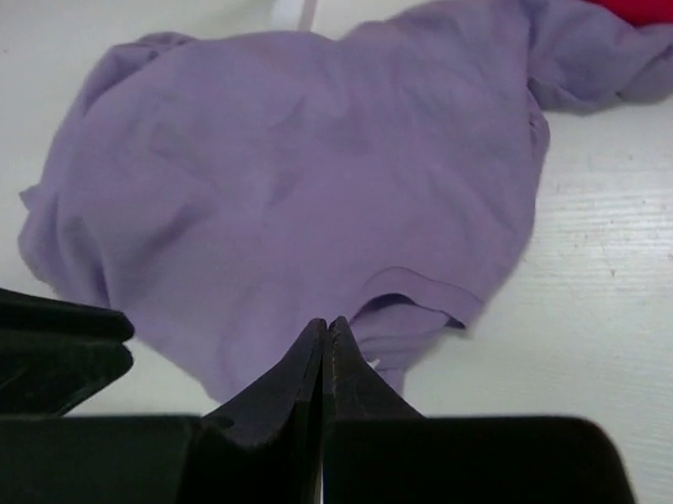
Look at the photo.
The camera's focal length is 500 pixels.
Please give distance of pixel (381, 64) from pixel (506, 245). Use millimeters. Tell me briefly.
Close to 152mm.

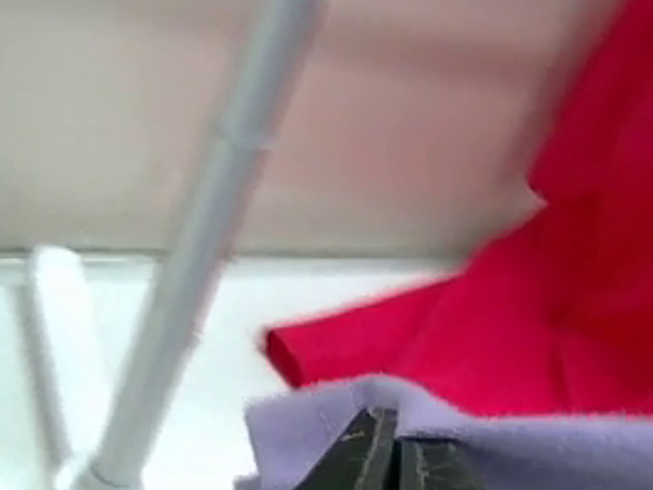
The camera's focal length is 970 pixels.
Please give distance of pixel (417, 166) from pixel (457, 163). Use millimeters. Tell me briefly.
Close to 37mm.

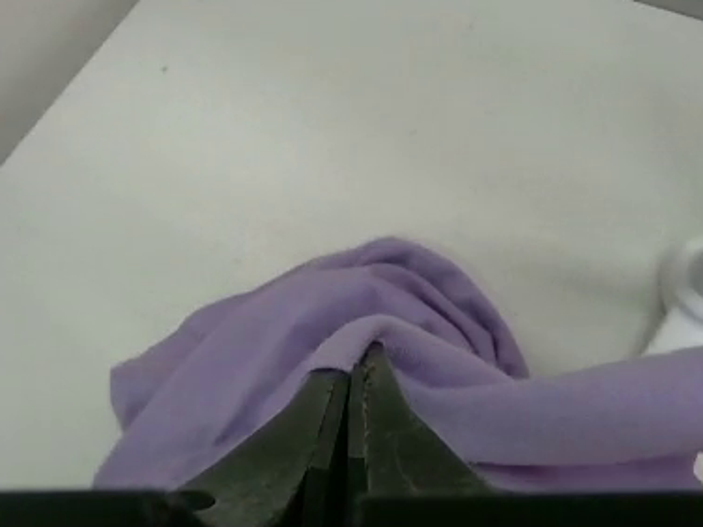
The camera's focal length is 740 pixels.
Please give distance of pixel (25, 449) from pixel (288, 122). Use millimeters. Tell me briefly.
Close to 290mm.

